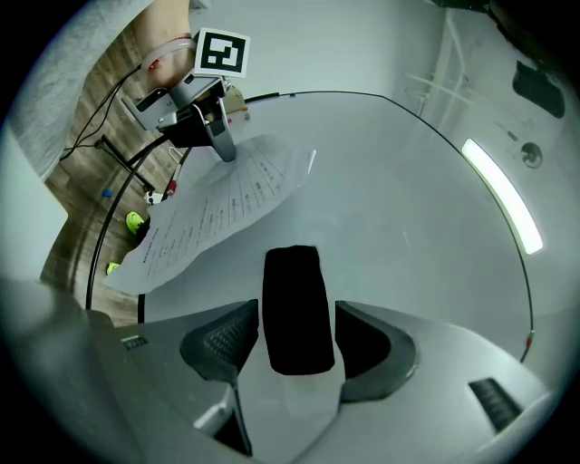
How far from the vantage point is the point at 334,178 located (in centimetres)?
19.5

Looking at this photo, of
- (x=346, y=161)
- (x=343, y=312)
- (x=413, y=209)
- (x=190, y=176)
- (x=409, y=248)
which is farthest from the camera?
(x=190, y=176)

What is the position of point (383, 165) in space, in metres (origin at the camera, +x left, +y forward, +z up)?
(-0.167, 0.205, 0.120)

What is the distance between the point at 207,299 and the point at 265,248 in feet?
0.307

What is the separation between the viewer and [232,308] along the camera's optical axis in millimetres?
85

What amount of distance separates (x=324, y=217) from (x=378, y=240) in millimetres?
71

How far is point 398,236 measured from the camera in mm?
146

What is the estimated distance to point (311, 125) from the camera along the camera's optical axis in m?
0.292

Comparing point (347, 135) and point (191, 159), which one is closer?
point (347, 135)

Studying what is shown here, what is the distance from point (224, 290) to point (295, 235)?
0.104 m

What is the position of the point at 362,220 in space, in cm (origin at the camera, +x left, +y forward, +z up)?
(-9.0, 16.0, 1.4)

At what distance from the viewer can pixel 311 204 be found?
6.97 inches

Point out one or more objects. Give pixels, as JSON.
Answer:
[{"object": "black block", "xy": [291, 271]}]

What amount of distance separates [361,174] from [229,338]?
25.1 cm

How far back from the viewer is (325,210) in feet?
0.559

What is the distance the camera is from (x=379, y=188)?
182 mm

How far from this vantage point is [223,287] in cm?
14.1

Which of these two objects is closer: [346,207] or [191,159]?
[346,207]
